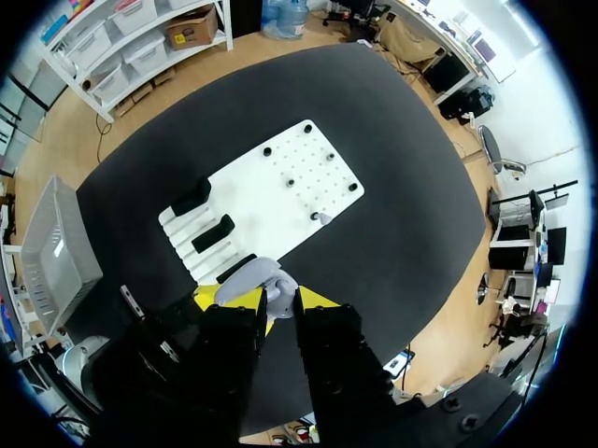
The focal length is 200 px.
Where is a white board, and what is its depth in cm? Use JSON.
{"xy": [271, 210], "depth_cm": 28.4}
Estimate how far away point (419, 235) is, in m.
0.323
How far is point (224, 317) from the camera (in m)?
0.075
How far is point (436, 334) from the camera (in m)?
1.010
